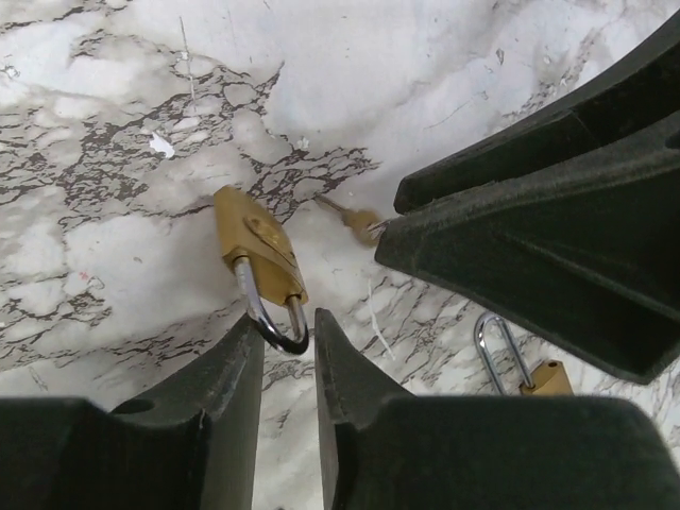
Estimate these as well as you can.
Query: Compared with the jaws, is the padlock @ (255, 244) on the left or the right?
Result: left
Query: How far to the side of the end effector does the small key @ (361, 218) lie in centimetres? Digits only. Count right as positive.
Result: 2.9
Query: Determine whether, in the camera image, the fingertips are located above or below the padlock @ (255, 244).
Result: below
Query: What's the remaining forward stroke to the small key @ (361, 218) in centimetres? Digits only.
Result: 6.0
